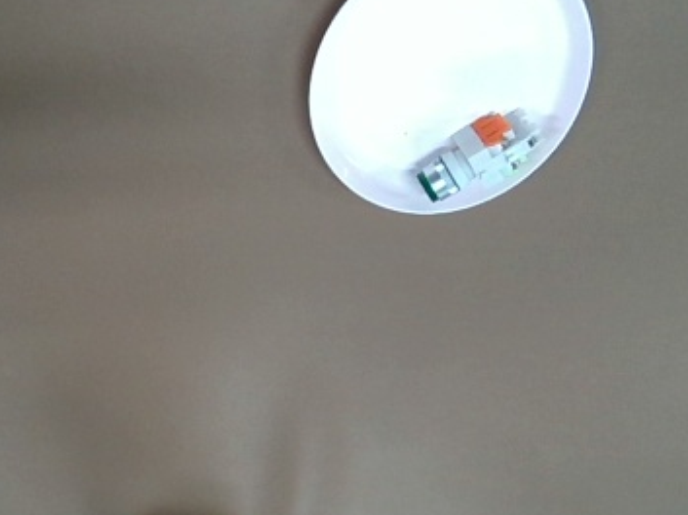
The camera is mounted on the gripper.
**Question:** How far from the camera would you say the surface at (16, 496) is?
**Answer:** 66.1 cm

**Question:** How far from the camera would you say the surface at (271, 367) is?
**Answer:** 63.0 cm

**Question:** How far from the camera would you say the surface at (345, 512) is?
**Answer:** 75.3 cm

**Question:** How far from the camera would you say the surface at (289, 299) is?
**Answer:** 59.5 cm

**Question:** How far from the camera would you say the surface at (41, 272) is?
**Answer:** 53.9 cm

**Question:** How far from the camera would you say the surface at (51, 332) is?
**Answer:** 57.0 cm

